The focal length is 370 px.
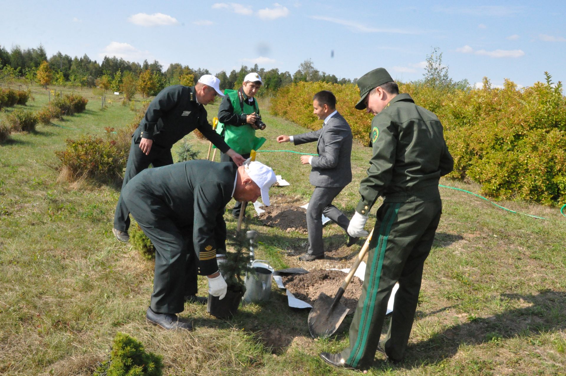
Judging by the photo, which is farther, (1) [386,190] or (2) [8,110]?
(2) [8,110]

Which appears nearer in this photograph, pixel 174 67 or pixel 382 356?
pixel 382 356

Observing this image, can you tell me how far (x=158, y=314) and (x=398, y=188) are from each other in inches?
80.5

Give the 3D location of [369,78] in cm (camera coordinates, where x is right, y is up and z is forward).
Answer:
(62, 78, 266)

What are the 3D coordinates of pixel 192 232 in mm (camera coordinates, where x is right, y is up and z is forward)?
(-728, -356, 2984)

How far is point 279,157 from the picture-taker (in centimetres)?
1048

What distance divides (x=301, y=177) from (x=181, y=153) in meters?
2.68

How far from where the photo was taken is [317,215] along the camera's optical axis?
4422mm

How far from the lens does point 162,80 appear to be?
127 ft

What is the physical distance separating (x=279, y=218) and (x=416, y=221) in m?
3.62

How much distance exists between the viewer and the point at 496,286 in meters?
3.78

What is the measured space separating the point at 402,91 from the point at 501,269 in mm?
9493

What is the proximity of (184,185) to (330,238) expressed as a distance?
9.83 feet

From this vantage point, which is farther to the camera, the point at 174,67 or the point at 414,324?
the point at 174,67

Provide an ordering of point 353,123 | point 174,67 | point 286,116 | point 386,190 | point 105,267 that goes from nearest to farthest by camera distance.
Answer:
point 386,190 < point 105,267 < point 353,123 < point 286,116 < point 174,67

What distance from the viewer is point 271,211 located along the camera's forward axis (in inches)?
244

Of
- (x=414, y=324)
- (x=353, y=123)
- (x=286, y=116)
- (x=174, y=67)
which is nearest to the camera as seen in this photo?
(x=414, y=324)

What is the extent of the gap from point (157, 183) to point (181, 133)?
5.37 ft

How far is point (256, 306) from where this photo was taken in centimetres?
343

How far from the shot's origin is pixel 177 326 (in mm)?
2822

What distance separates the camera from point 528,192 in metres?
6.92

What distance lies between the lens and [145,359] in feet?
6.35

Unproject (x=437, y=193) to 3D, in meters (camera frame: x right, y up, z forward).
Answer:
(1.03, -0.04, 2.50)
